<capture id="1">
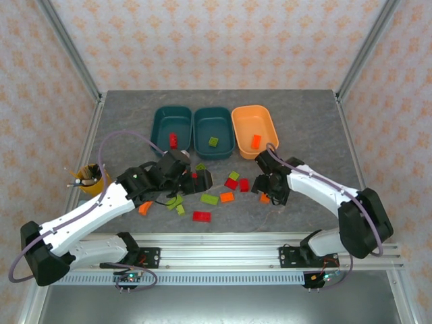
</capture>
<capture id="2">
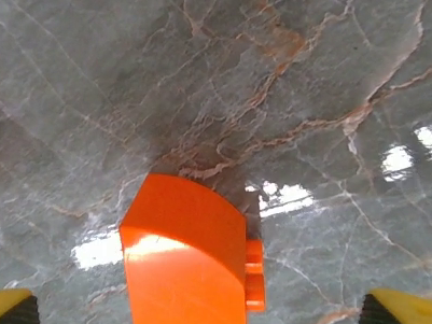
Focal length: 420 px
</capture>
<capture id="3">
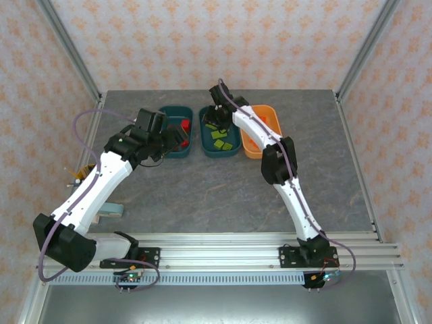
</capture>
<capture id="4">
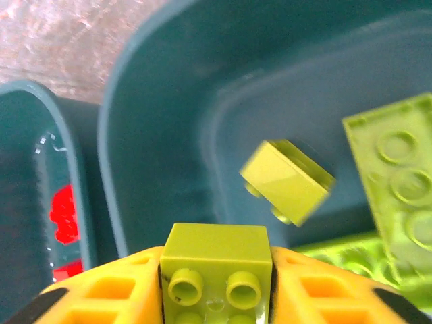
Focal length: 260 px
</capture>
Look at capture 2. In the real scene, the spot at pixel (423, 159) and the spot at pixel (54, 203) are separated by 11.0 cm, point to point.
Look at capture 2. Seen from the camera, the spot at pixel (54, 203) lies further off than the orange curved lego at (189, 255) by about 3.4 cm.
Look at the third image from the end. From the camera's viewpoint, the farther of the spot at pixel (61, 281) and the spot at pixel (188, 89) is the spot at pixel (61, 281).
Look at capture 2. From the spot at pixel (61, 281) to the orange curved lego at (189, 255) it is 6.8 cm.
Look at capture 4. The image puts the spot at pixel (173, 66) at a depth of 10.7 cm.
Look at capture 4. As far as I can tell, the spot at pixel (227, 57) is 11.5 cm from the camera.
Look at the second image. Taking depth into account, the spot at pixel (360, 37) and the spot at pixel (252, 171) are 4.6 cm apart.
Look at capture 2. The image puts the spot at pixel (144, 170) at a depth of 12.5 cm.
